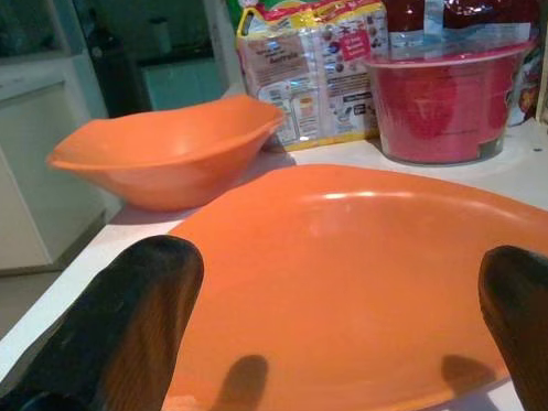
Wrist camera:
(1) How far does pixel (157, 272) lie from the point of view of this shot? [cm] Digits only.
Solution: 8.1
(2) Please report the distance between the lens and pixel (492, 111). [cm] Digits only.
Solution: 34.0
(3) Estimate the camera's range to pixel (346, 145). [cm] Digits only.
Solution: 45.0
